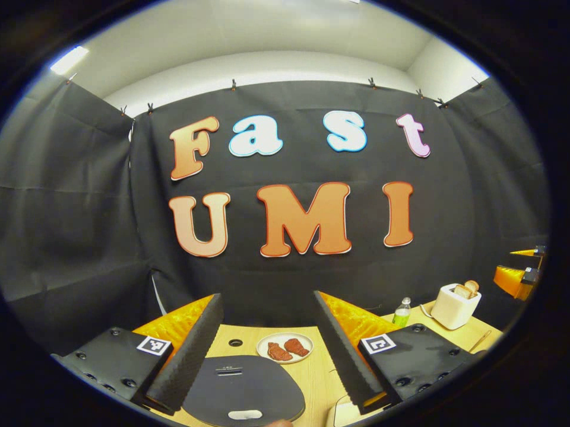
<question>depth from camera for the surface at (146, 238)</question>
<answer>Estimated at 32.2in.</answer>
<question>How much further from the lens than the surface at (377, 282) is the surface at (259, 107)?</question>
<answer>4.5in more distance.</answer>
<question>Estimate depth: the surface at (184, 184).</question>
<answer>It's about 31.7in away.</answer>
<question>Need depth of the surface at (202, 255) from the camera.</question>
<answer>30.8in from the camera.</answer>
